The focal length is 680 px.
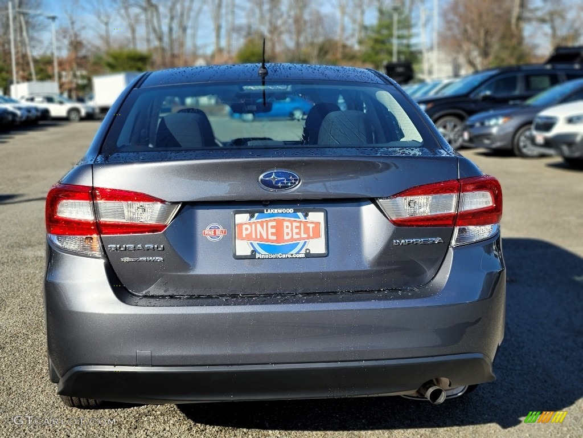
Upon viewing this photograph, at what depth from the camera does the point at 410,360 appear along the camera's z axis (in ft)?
7.89

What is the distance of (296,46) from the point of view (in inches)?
2237

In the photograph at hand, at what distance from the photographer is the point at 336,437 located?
288cm

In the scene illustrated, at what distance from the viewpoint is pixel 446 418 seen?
121 inches

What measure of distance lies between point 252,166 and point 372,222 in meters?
0.47

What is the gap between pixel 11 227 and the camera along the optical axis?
6.85m

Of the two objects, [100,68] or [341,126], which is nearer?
[341,126]

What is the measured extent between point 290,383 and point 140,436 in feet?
2.89

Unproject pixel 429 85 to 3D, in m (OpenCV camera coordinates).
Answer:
(4.47, -4.30, 21.98)

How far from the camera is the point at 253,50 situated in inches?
2233

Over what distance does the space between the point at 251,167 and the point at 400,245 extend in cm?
61

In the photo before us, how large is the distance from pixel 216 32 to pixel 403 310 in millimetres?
63090

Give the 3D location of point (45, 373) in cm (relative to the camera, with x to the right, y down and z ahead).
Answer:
(-124, 78, 344)

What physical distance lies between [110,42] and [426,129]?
70932mm

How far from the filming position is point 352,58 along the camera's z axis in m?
58.8

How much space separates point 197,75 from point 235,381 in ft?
5.65

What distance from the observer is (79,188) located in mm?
2453

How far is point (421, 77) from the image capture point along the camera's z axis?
64.2 meters

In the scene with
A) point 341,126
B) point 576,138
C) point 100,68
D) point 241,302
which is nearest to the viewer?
point 241,302

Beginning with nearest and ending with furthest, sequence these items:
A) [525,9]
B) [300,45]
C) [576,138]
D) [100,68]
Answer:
1. [576,138]
2. [525,9]
3. [300,45]
4. [100,68]

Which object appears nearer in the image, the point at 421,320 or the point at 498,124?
the point at 421,320

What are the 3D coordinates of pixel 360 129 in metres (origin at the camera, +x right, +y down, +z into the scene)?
(0.31, -0.40, 3.02)

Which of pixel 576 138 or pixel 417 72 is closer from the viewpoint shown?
pixel 576 138
